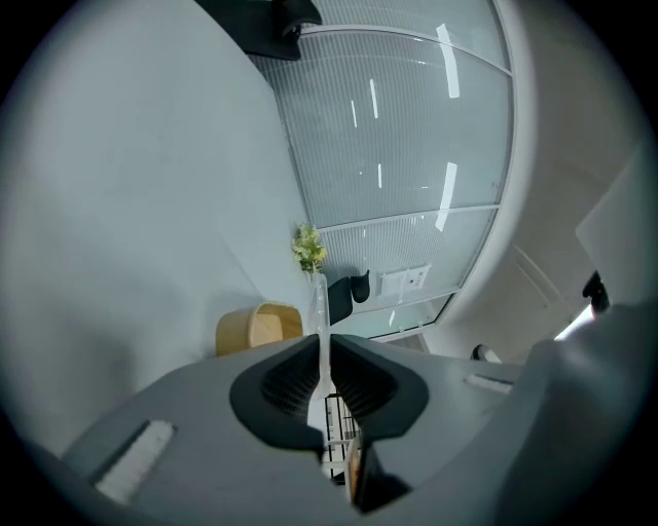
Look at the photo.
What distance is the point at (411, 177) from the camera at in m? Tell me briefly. I'd estimate 0.786m.
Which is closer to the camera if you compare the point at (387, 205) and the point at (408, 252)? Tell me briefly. The point at (387, 205) is closer to the camera.
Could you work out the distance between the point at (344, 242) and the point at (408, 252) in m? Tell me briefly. Looks like 0.531m.
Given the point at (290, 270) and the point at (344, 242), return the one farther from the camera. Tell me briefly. The point at (344, 242), by depth.
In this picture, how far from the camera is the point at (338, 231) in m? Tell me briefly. Roughly 1.005m.
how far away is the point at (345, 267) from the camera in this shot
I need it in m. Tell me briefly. It's roughly 1.204m from the lens.
